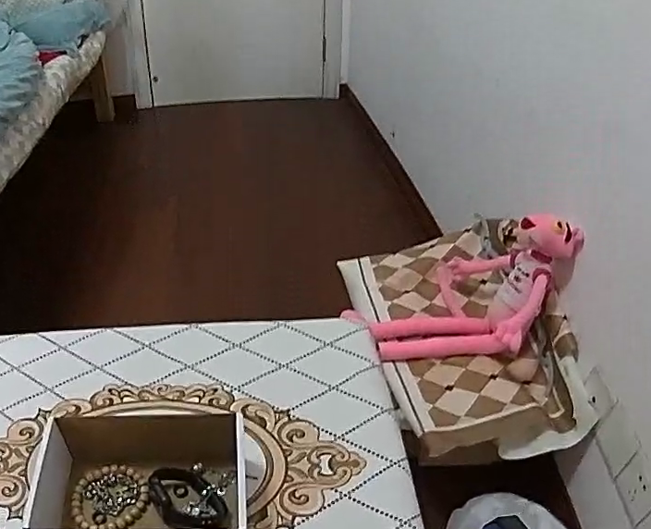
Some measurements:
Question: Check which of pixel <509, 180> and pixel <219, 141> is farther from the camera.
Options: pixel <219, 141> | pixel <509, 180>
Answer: pixel <219, 141>

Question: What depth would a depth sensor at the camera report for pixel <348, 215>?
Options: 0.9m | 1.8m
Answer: 1.8m

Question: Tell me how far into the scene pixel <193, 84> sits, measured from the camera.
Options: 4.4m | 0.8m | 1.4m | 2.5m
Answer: 2.5m

